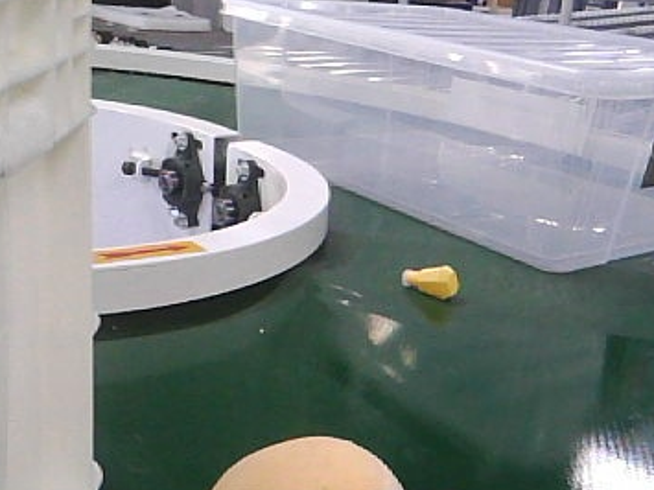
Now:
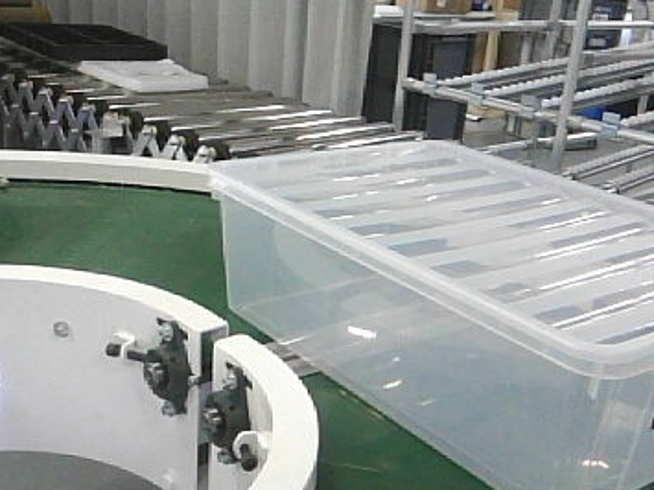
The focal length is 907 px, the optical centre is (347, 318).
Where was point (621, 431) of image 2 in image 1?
[614, 173]
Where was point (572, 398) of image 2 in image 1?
[565, 129]
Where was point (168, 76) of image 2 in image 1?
[172, 17]
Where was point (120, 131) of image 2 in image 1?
hidden
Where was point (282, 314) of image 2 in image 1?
[291, 136]
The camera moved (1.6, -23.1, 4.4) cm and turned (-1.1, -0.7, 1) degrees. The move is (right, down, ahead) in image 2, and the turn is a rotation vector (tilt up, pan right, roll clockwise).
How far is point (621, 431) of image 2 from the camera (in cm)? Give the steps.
In image 1: (614, 173)
Lens distortion: small
With the camera's turn undone = (614, 173) rotated by (1.1, 0.7, -1) degrees = (624, 150)
Parallax in y = 150 - 431 = -281 px
Pixels from centre = 150 - 318 = -168 px
Depth = (focal length * move down - pixels from centre * move ahead) / parallax = (907 * (-23.1) - (-168) * 4.4) / (-281) = (-20951.7 - (-739.2)) / (-281) = -20212.5 / (-281) = 71.9 cm
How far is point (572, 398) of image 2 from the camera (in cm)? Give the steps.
In image 1: (565, 129)
Lens distortion: small
With the camera's turn undone = (565, 129) rotated by (1.1, 0.7, -1) degrees = (574, 106)
Parallax in y = 106 - 398 = -292 px
Pixels from centre = 106 - 318 = -212 px
Depth = (focal length * move down - pixels from centre * move ahead) / parallax = (907 * (-23.1) - (-212) * 4.4) / (-292) = (-20951.7 - (-932.8)) / (-292) = -20018.9 / (-292) = 68.6 cm
